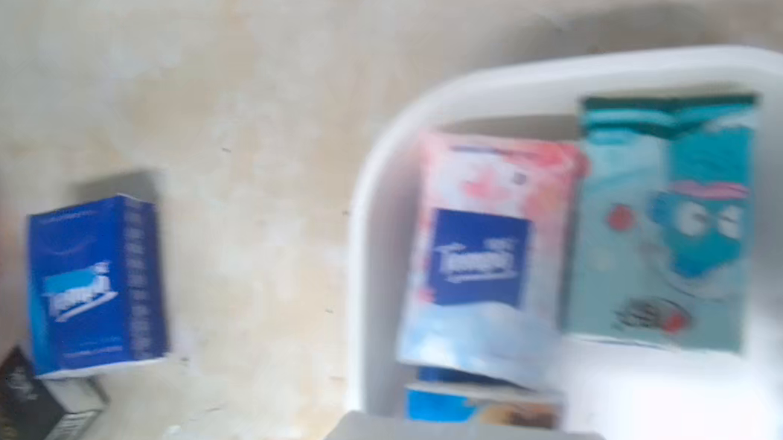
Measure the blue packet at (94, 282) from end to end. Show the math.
Real size ≈ 7.3 cm
Endpoints: (86, 203), (103, 369)
Apparent size = √((103 - 86)² + (369 - 203)²) = 167 px
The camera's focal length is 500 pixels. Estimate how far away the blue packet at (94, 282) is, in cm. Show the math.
Distance = focal length · real size / apparent size = 500 · 7.3 / 167 = 21.9 cm
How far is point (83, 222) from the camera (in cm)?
23.3
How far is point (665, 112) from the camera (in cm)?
15.5
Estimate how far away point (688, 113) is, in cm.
15.2
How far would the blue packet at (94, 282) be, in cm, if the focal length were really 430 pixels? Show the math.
Distance = focal length · real size / apparent size = 430 · 7.3 / 167 = 18.8 cm
